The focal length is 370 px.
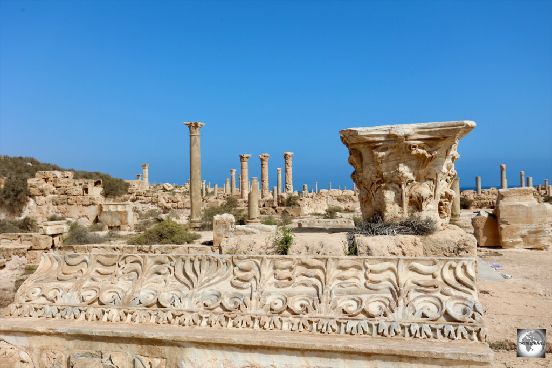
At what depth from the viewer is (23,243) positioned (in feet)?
27.4

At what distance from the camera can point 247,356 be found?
6.78 feet

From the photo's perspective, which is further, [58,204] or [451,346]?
[58,204]

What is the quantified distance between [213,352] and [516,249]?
9.23 meters

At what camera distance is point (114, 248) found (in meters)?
7.45

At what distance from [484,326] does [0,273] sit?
8807mm

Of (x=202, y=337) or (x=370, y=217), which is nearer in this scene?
(x=202, y=337)

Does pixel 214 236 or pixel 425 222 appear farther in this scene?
pixel 214 236

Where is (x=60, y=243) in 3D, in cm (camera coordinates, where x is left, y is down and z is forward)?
(518, 144, 895)

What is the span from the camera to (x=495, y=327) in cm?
416

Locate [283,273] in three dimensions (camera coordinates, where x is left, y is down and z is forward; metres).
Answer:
(-0.05, 0.60, 2.47)

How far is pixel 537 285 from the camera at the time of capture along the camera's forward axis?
596 centimetres

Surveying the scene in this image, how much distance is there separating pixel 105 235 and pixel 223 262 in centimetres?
1037

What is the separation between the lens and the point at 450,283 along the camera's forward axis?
2.23 m

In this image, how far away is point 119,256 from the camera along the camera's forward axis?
278cm

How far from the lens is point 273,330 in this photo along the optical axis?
214 cm

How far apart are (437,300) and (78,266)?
8.16 feet

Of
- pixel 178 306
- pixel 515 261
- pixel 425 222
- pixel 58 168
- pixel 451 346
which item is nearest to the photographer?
pixel 451 346

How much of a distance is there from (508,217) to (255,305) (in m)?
8.88

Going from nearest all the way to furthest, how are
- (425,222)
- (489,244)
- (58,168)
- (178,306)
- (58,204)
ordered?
(178,306)
(425,222)
(489,244)
(58,204)
(58,168)

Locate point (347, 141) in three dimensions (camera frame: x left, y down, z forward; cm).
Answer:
(-103, -61, 534)

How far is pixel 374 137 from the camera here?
498cm

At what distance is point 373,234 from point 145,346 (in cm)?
308
